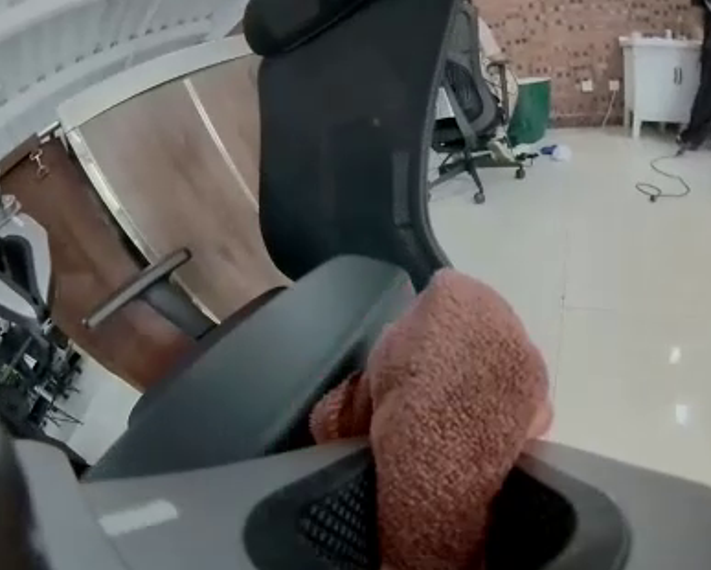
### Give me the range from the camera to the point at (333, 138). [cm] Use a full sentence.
From the lens, the point at (333, 138) is about 42.3 centimeters away.

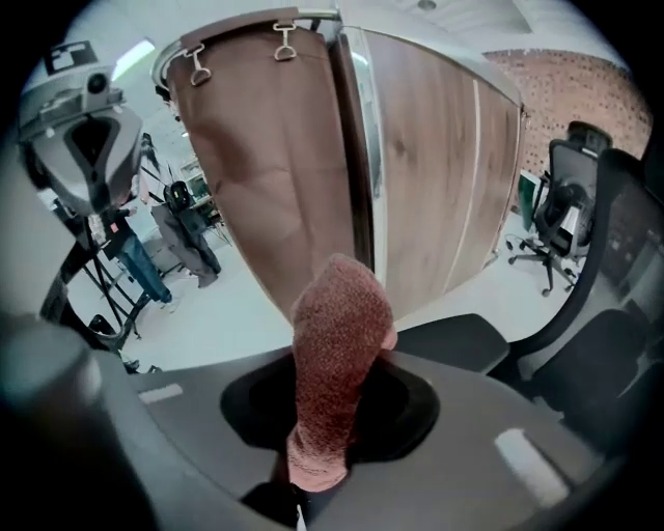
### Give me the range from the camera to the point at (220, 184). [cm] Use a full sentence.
From the lens, the point at (220, 184) is about 20.5 centimeters away.

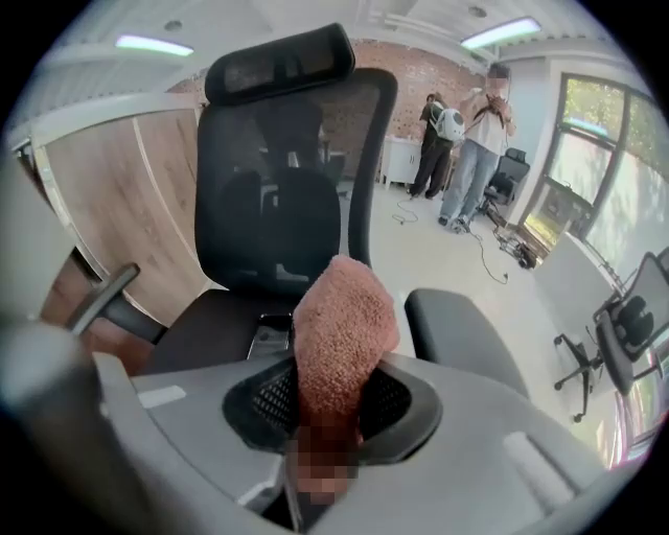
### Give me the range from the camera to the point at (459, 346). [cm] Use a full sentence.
From the lens, the point at (459, 346) is about 9.4 centimeters away.

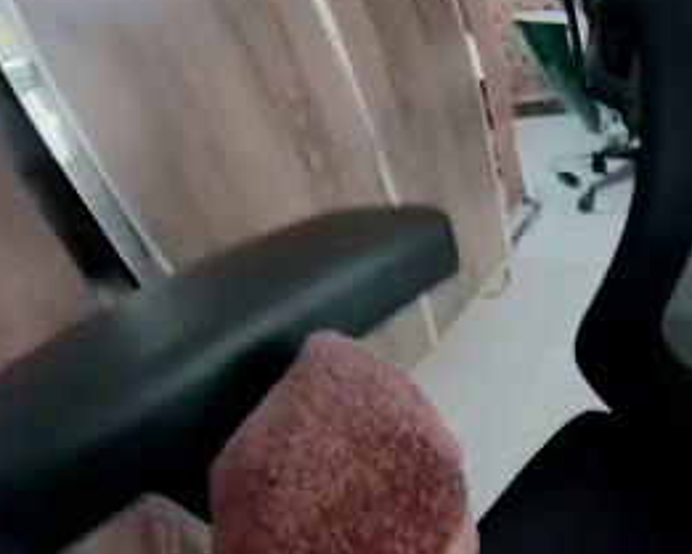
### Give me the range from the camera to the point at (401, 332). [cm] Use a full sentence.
From the lens, the point at (401, 332) is about 64.6 centimeters away.

